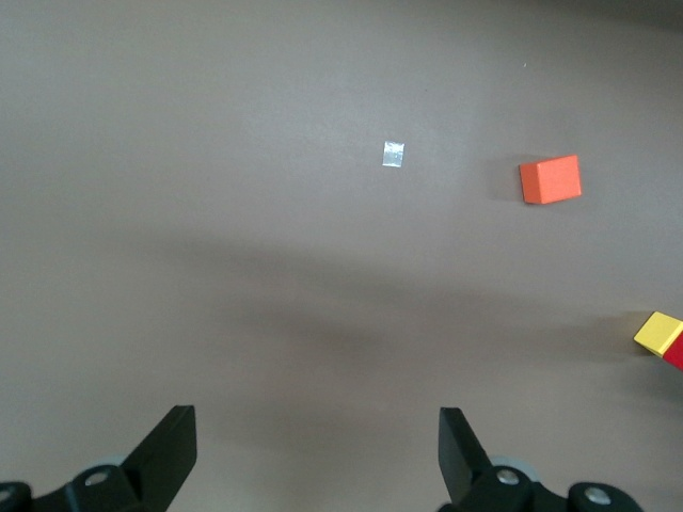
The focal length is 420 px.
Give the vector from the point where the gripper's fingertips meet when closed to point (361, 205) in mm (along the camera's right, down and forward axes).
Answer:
(31, -133, 368)

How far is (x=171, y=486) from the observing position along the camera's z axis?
12.7cm

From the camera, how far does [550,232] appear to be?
21.51 inches

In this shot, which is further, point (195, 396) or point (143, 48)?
point (195, 396)

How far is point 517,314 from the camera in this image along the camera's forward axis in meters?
0.565

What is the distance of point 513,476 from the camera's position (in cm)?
10.3

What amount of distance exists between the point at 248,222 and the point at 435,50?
0.315 m

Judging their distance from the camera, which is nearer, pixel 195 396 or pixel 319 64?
pixel 319 64

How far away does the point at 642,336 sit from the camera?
22.32 inches

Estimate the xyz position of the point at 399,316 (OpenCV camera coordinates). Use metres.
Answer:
(0.074, 0.075, 0.560)

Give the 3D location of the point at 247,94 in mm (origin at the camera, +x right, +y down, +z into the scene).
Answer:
(-120, -203, 504)

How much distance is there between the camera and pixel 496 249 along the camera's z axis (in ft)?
1.798

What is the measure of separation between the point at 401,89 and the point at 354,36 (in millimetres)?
83

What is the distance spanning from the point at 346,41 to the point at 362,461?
56.6cm

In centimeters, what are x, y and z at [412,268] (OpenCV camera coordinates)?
(9.0, 1.0, 54.9)

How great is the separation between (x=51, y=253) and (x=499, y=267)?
0.588 metres

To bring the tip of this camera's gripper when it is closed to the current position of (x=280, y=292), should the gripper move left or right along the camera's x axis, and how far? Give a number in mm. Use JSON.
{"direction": "left", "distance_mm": 75}

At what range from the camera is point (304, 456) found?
594 millimetres

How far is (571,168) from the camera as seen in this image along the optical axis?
19.03 inches

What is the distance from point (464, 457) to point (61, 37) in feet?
2.009

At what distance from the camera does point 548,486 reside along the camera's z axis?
615mm

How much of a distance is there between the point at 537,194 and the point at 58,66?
59.7cm

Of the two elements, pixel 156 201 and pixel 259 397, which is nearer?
pixel 156 201

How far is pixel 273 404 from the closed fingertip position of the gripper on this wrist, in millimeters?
446

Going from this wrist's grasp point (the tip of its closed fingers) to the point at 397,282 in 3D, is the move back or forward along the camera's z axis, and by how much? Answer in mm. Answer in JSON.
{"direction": "forward", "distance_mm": 388}
